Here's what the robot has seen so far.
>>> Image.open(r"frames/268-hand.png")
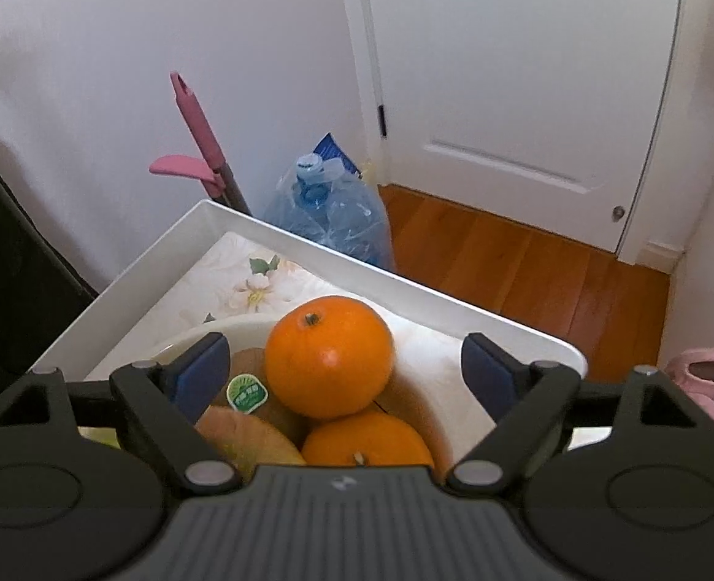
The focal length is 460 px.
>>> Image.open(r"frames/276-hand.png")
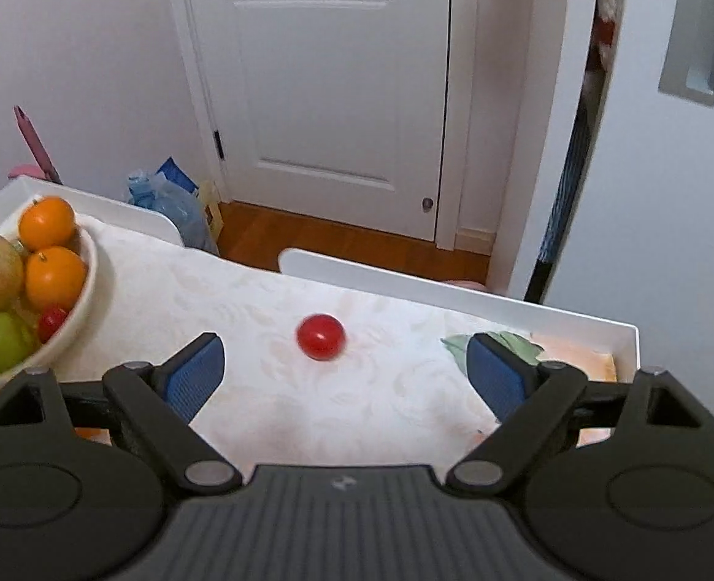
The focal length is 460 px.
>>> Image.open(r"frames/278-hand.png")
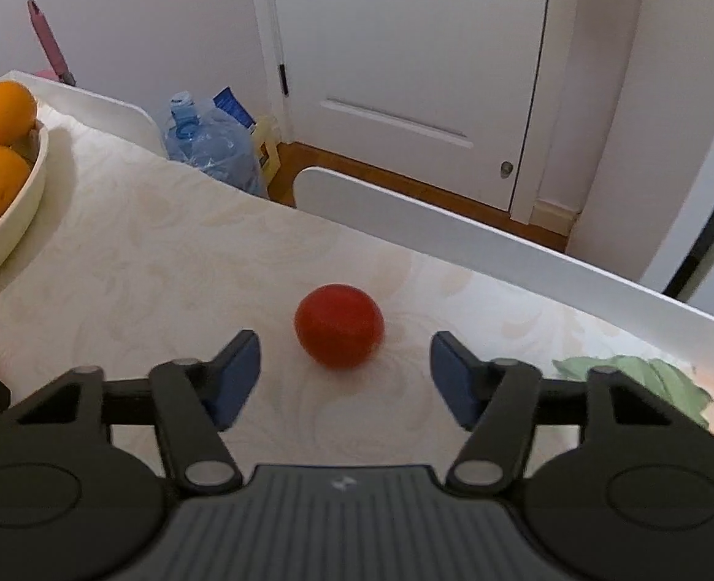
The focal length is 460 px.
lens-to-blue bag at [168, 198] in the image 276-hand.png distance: 102.6 centimetres
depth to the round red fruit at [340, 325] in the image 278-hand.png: 16.3 centimetres
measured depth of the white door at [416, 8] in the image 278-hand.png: 92.1 centimetres
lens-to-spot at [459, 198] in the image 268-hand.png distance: 137.5 centimetres
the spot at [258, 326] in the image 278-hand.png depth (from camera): 18.8 centimetres
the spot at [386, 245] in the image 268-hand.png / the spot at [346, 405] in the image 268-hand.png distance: 79.2 centimetres
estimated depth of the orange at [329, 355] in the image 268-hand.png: 18.0 centimetres
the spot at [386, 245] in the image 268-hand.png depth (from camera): 95.9 centimetres
